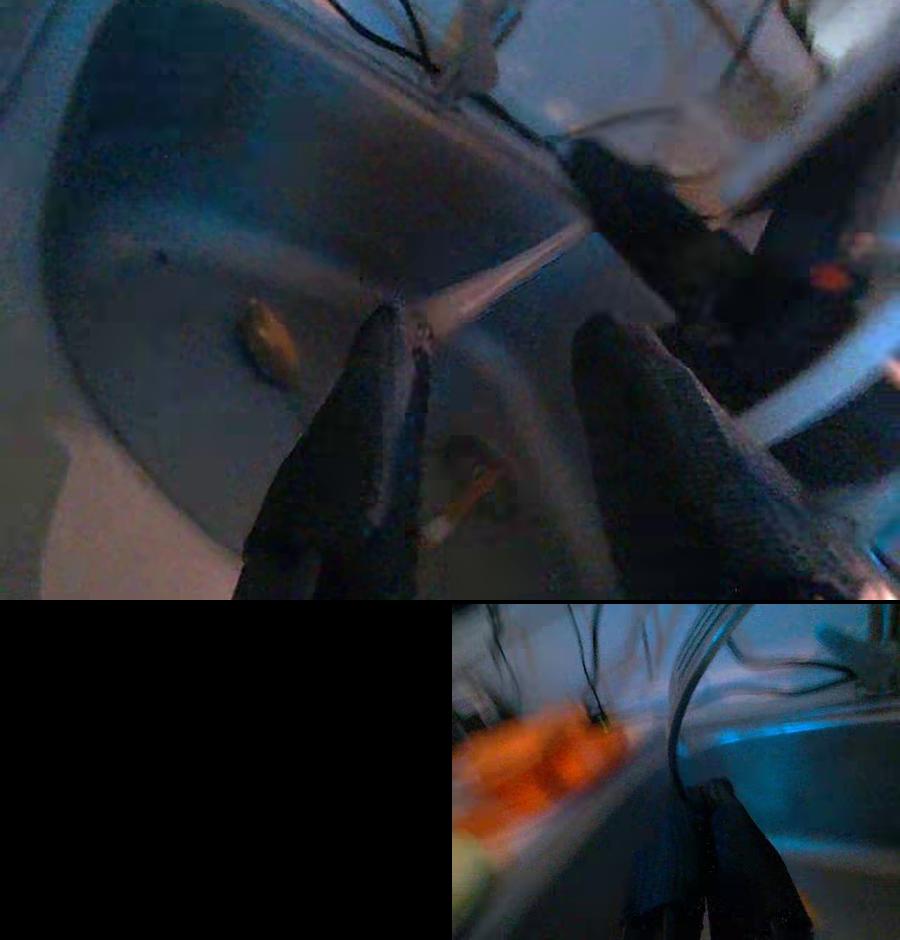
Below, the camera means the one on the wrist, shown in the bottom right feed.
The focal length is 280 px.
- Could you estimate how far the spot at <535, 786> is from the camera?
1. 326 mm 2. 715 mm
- 1
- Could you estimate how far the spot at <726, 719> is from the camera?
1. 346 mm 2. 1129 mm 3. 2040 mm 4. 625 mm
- 1
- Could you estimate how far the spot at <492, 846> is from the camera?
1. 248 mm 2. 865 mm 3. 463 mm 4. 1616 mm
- 1
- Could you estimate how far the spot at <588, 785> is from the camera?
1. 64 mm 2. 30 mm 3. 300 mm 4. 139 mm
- 3
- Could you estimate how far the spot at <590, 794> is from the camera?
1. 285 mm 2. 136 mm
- 1
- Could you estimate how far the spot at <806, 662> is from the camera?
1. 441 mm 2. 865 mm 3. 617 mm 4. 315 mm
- 4
